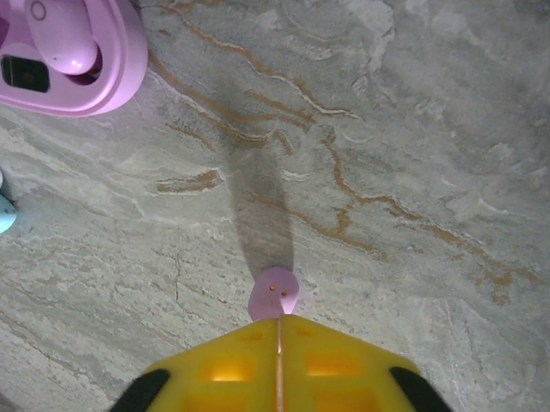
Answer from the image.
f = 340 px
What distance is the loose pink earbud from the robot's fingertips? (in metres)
0.020 m

